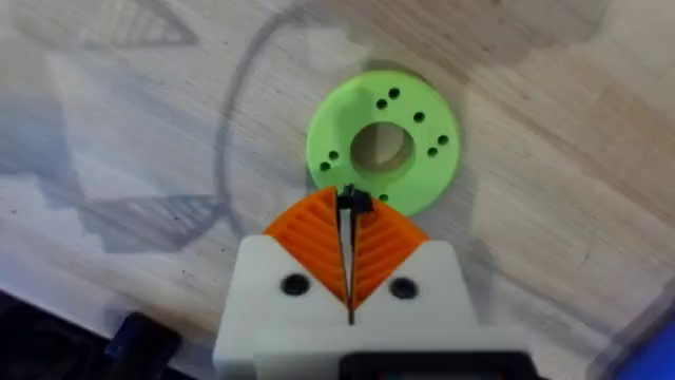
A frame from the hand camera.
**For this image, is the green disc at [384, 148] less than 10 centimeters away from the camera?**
no

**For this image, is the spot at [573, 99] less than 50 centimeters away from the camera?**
yes

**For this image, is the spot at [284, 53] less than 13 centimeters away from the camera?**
no

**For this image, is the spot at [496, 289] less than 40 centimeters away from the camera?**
yes

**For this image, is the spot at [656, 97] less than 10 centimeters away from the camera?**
no

